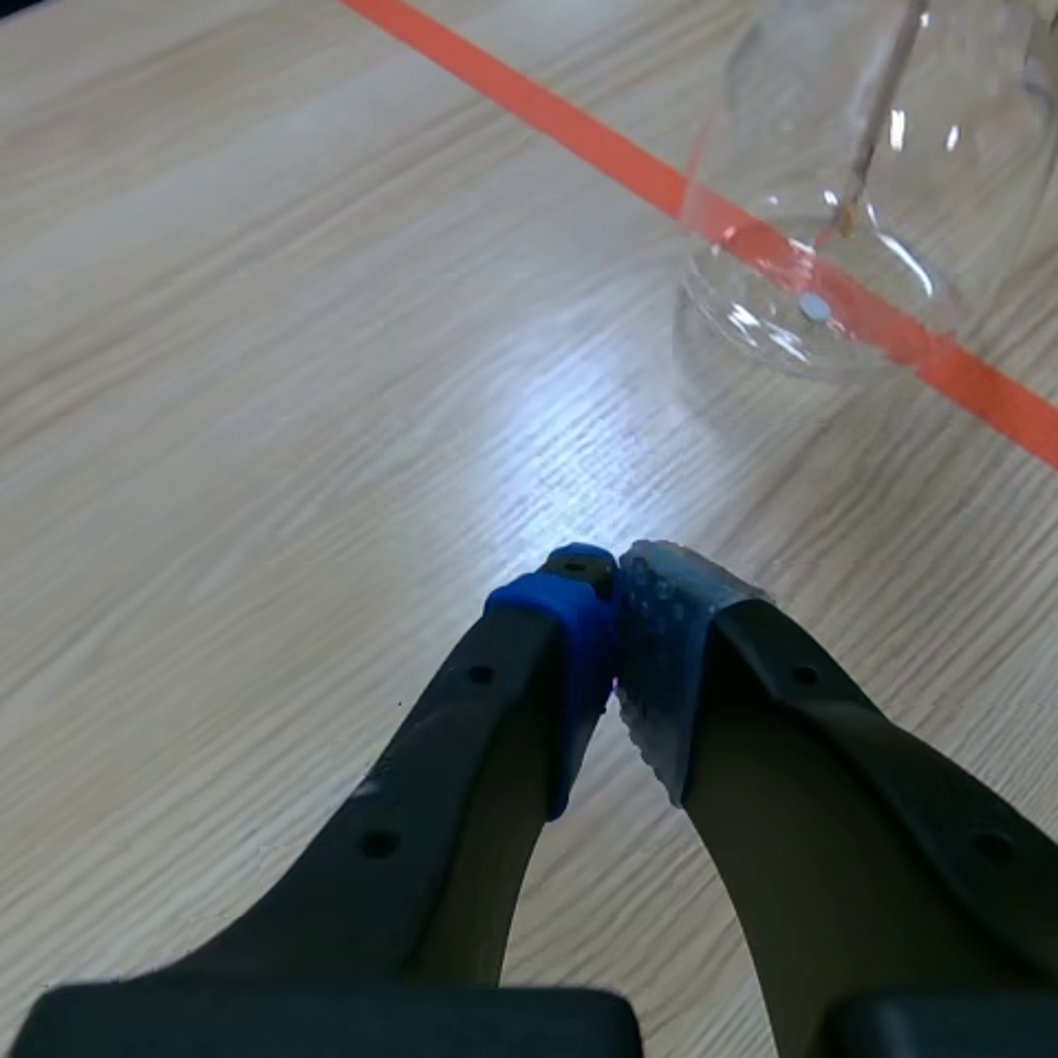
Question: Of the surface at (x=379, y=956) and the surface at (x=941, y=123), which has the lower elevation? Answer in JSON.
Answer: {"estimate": "surface at (x=941, y=123)"}

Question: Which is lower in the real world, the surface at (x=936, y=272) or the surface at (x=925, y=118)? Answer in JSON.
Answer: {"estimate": "surface at (x=936, y=272)"}

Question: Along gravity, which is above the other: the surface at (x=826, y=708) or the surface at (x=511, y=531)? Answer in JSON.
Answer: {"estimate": "surface at (x=826, y=708)"}

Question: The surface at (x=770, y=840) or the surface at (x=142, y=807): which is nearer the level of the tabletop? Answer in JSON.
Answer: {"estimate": "surface at (x=142, y=807)"}

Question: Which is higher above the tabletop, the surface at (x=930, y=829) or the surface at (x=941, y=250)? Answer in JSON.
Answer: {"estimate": "surface at (x=930, y=829)"}

